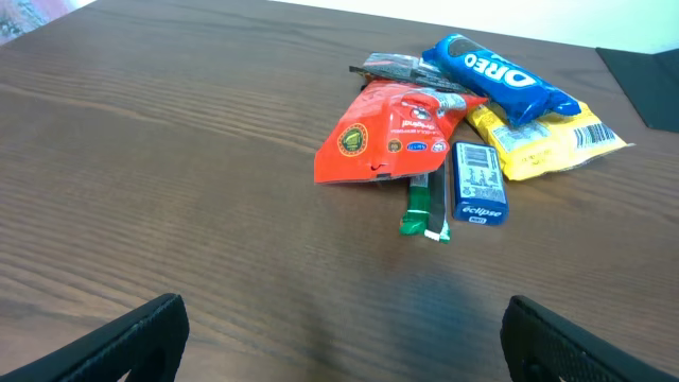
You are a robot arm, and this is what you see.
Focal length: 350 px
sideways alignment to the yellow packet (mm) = right 177
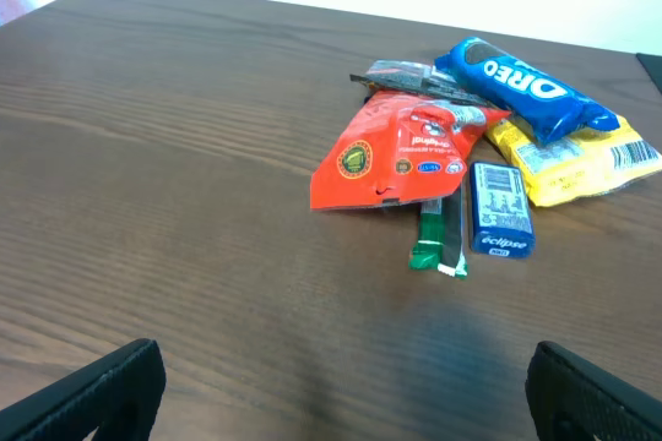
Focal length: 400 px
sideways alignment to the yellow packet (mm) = right 183
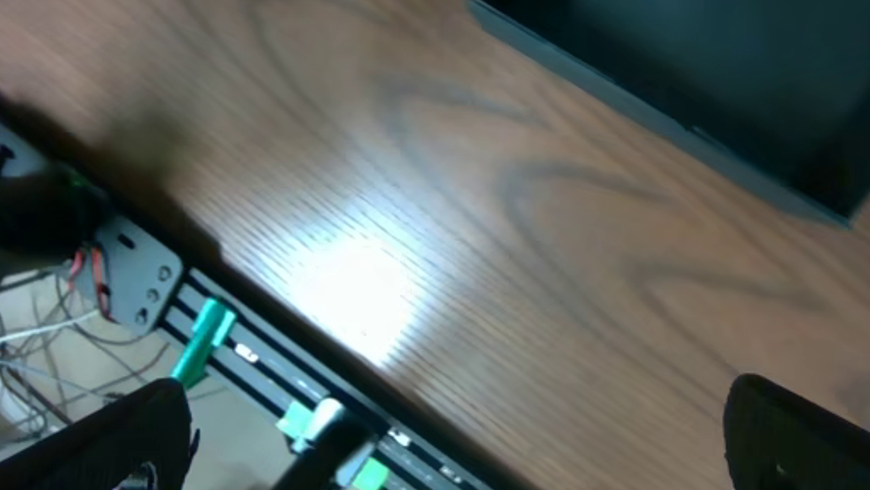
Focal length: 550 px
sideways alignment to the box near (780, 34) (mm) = right 182
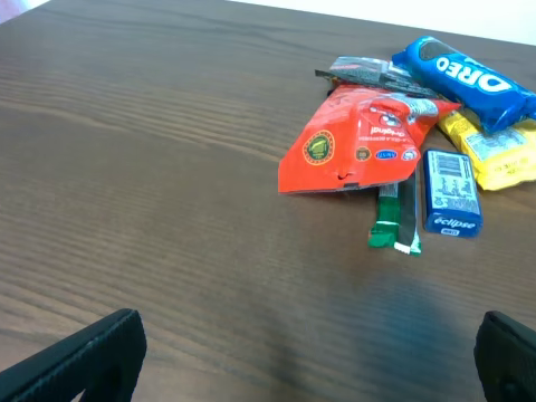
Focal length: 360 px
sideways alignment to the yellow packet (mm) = right 177
